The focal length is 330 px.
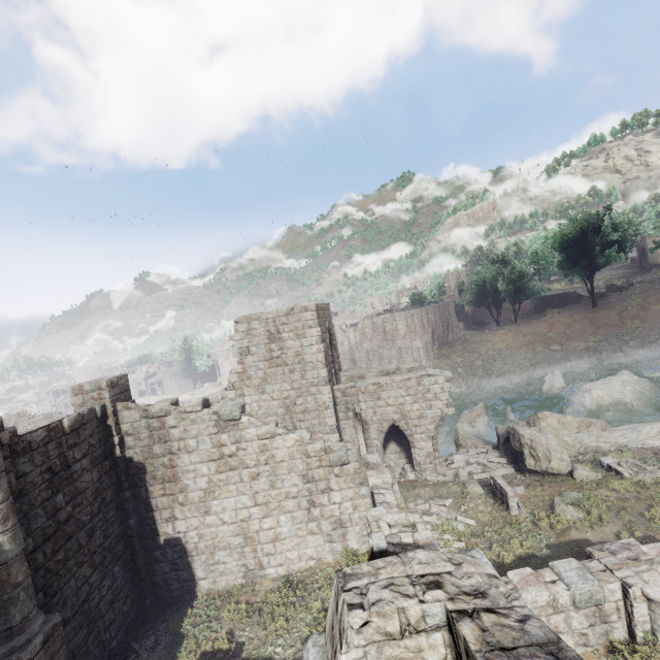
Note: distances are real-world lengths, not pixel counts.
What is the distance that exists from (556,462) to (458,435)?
7032mm

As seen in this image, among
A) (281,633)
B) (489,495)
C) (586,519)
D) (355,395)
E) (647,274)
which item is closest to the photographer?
(281,633)

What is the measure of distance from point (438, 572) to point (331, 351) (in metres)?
17.1

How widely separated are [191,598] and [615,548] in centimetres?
1356

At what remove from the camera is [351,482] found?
1215cm

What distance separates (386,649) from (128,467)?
39.9 feet

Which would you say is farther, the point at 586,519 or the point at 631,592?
the point at 586,519

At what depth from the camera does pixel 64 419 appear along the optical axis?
987 centimetres

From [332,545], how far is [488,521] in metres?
5.83

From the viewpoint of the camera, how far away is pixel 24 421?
26656 millimetres

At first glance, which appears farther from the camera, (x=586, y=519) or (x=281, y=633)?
(x=586, y=519)

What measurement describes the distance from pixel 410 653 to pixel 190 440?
1083 centimetres

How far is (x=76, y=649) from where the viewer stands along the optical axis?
898 cm

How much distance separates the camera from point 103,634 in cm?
993

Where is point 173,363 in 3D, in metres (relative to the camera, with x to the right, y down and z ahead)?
(-37.16, 7.97, 78.50)

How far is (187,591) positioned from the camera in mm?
12117

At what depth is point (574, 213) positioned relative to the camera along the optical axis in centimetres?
4066

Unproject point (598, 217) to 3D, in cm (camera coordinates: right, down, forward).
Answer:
(3083, -1296, 3788)

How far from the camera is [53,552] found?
347 inches

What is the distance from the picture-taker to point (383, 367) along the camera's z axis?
2041 cm

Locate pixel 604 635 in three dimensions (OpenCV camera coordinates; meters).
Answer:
(6.21, 6.91, 7.46)

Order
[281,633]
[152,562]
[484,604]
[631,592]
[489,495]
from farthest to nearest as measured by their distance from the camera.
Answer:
[489,495] > [152,562] > [281,633] > [631,592] > [484,604]

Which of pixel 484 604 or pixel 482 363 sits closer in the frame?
pixel 484 604
